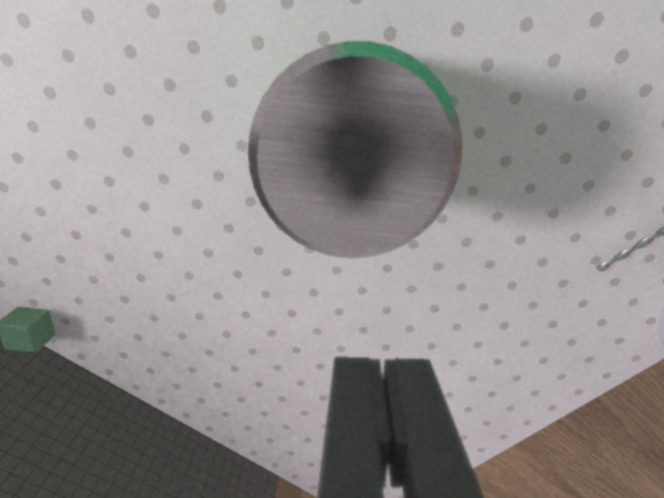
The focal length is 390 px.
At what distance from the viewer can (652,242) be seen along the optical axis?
0.861 ft

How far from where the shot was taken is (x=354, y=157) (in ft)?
0.435

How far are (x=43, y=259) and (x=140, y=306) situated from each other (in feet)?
0.237

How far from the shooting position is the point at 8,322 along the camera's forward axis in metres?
0.277

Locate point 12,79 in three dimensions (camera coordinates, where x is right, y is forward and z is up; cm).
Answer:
(-18.3, 22.7, 9.6)

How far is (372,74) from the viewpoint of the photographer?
0.122m

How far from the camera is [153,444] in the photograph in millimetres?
538

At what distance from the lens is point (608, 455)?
161.5 cm

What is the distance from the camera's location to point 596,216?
0.838 ft

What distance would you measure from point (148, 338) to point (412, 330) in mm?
208

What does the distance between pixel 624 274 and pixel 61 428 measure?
61.1 centimetres

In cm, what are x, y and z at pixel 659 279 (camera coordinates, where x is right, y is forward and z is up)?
(22.9, 27.5, -2.2)

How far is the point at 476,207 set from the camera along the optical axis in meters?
0.254
